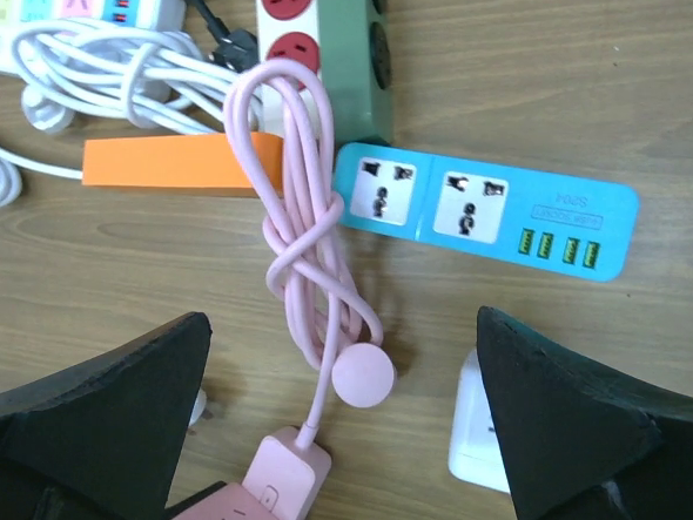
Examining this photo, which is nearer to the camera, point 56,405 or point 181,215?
point 56,405

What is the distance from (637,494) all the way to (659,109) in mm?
247

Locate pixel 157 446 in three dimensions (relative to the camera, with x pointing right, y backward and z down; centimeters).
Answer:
(-4.6, -11.3, 4.5)

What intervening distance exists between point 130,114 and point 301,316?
0.17 m

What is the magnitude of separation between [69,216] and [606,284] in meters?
0.40

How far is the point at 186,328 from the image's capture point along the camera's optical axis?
13.2 centimetres

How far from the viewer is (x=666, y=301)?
0.24m

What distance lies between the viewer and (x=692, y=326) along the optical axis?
0.791ft

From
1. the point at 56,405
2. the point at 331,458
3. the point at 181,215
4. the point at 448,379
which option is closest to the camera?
the point at 56,405

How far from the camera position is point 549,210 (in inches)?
9.23

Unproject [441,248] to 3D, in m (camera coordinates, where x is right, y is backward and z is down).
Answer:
(0.058, -0.282, -0.007)

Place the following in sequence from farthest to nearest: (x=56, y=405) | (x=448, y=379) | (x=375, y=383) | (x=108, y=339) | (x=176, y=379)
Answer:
(x=108, y=339)
(x=448, y=379)
(x=375, y=383)
(x=176, y=379)
(x=56, y=405)

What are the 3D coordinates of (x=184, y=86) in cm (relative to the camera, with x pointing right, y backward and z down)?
(-10.6, -30.7, -11.5)

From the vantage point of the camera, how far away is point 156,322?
0.36 metres

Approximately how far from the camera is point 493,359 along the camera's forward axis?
0.426ft

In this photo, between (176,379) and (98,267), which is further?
(98,267)

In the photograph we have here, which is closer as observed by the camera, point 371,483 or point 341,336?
point 341,336

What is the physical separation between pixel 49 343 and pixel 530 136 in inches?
16.07

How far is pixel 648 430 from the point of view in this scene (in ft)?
0.20

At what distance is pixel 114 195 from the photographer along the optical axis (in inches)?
14.43

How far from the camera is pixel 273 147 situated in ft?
0.81

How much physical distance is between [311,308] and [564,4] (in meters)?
0.22

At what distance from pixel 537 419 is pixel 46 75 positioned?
36.1 cm
